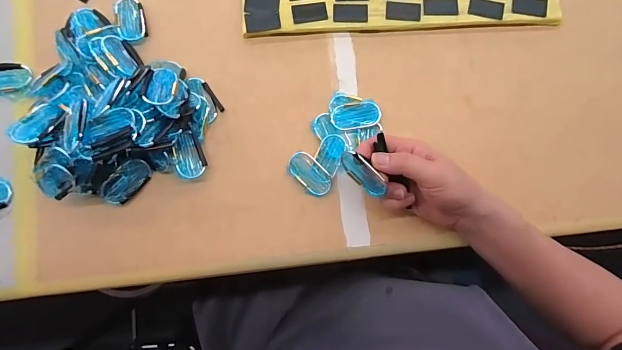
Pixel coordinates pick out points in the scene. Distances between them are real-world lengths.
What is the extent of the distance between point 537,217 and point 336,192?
0.234 m

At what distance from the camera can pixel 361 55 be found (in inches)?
17.64

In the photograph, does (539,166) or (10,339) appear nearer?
(539,166)

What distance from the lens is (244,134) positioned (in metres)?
0.435

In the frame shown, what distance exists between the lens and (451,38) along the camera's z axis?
1.484ft

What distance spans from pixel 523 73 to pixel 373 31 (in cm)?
19.2

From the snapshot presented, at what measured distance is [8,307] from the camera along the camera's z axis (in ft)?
4.542

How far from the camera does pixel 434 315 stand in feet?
1.081

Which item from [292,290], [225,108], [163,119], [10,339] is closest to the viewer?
[163,119]

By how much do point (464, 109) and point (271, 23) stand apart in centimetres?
25.4

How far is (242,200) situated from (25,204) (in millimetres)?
244

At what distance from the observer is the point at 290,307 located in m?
0.527

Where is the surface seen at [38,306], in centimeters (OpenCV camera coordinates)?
(-110.6, 53.6, 147.6)

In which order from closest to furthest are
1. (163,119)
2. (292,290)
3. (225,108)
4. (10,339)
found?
(163,119), (225,108), (292,290), (10,339)

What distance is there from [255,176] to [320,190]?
8.0cm

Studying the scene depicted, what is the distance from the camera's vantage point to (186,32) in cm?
45.4

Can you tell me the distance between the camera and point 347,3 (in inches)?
17.60

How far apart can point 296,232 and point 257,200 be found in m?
0.060

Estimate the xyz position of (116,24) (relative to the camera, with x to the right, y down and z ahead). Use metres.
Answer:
(-0.236, -0.184, 0.442)

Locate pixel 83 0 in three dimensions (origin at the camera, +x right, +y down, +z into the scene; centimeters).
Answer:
(-28.5, -21.8, 45.5)

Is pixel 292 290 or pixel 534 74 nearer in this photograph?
pixel 534 74

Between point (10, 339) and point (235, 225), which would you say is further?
point (10, 339)

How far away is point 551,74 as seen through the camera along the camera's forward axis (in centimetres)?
45.1
